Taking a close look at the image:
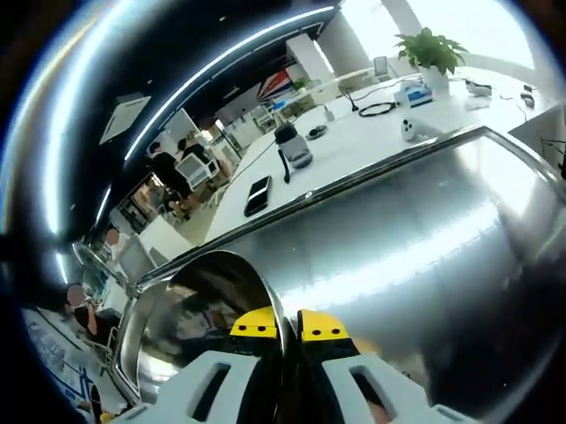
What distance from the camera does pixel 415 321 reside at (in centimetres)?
11.3

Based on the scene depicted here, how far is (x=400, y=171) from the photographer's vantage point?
247 mm

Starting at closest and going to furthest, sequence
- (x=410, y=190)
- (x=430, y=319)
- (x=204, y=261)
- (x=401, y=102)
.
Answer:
(x=430, y=319)
(x=204, y=261)
(x=410, y=190)
(x=401, y=102)

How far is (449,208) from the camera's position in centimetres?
16.2

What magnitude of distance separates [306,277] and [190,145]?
142.13 inches

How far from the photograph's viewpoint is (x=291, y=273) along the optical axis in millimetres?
227

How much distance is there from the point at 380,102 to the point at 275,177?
1.988 ft

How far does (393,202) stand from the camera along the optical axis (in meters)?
0.22

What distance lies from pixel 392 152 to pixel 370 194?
0.20 m

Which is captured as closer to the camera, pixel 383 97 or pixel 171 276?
pixel 171 276

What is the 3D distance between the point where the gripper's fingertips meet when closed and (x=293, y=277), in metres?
0.10

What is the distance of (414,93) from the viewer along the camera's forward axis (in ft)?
1.52

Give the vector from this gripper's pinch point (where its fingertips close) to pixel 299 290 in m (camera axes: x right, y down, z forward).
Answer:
(-0.004, 0.028, 0.075)

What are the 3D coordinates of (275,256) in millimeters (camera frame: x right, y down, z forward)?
(-25, 56, 263)

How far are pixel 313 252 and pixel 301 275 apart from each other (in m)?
0.03

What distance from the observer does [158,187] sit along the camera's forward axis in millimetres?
3232

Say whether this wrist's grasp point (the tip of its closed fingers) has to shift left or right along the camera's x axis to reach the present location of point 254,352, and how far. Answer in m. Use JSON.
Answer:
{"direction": "left", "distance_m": 0.027}

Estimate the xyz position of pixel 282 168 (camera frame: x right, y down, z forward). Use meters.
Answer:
(-0.035, -0.162, 0.602)

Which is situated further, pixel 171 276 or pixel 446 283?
pixel 171 276

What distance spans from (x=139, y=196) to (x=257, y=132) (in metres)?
3.66

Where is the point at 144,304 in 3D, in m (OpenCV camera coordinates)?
(-0.514, 0.301, 0.440)

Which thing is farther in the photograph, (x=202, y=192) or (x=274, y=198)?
(x=202, y=192)

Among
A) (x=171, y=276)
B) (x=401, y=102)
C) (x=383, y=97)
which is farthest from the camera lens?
(x=383, y=97)

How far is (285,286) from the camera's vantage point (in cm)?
21.7

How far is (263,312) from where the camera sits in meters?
0.10

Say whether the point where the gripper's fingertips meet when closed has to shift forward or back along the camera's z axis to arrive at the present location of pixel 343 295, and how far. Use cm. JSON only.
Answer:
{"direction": "forward", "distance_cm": 4.3}

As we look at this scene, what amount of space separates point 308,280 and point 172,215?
4.46m
